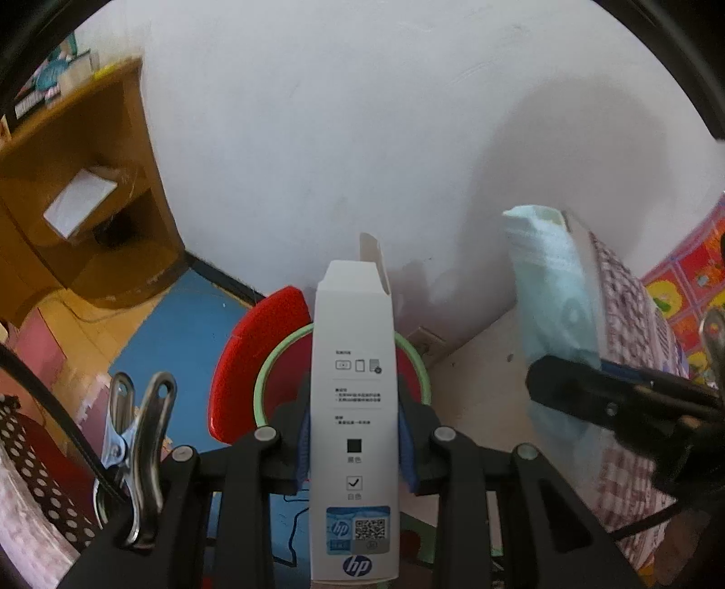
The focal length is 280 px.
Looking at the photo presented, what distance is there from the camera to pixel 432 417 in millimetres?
91

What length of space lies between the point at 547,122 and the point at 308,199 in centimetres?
38.9

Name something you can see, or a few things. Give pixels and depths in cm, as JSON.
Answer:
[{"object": "mask", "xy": [551, 290], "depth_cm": 8.0}, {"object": "tall white HP carton", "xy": [355, 408], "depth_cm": 9.7}, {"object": "white wall", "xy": [363, 136], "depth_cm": 31.8}]

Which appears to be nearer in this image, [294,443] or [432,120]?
[294,443]

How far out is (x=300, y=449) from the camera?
78 millimetres

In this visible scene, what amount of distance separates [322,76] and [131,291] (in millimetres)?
916

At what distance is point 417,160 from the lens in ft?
1.04

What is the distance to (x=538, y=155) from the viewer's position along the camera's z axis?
22.9 centimetres

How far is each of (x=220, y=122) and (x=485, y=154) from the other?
0.43 metres

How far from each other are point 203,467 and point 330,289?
84mm

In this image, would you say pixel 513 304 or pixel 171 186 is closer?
pixel 513 304

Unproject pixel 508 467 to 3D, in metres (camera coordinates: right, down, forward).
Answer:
(0.048, 0.048, 0.065)

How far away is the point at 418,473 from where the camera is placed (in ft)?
0.23

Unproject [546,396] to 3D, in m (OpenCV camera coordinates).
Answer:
(0.074, 0.033, 0.083)

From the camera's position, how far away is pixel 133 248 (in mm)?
812

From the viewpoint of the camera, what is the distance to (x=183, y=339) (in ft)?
2.73

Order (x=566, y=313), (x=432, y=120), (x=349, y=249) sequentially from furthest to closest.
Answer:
(x=349, y=249), (x=432, y=120), (x=566, y=313)

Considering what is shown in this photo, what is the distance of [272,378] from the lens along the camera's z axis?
40.2 cm
